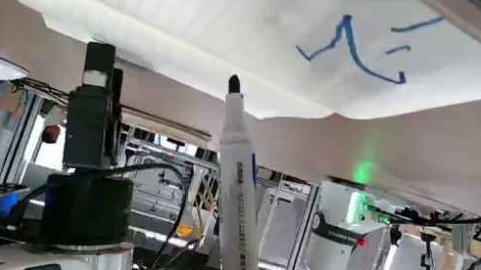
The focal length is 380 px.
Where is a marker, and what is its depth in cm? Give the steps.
Pixel: (238, 232)
Edges: (219, 232), (256, 232)
Size in pixels = 256 - 219 = 37 px
Physical size: about 1.3 cm
Depth = focal length * physical size / size in pixels = 380 * 1.3 / 37 = 13.4 cm
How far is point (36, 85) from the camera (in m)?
0.976
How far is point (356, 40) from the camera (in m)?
0.157
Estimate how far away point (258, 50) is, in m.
0.200
